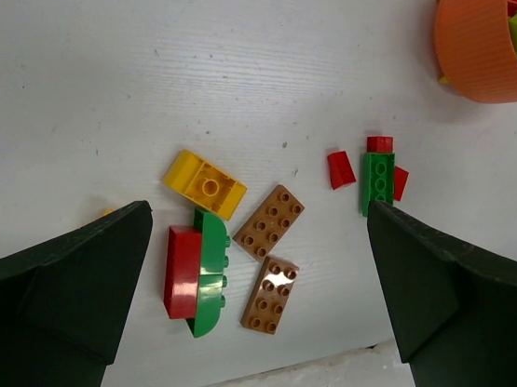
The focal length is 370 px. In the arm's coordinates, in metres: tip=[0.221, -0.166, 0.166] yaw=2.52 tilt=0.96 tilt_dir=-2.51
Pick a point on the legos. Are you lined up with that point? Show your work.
Legos: pixel (268, 220)
Where the gripper would land if it went straight down: (190, 191)
Offset right in the image ≈ 0.070 m
Offset up in the image ≈ -0.027 m
Image right, in the arm's axes = (cos(yaw), sin(yaw)) = (cos(2.52), sin(2.52)) = (-0.813, 0.582)
Image up, in the arm's axes = (-sin(yaw), cos(yaw)) = (-0.582, -0.813)
Move = offset right · image right + offset up · image up = 0.070 · (-0.813, 0.582) + (-0.027) · (-0.582, -0.813) = (-0.041, 0.063) m
Target = tip + move = (0.221, -0.166) + (-0.041, 0.063) = (0.180, -0.103) m
Length of the move = √((-0.041)² + 0.063²) = 0.075 m
Lined up (within 0.02 m)? 0.075 ≥ 0.02, so no
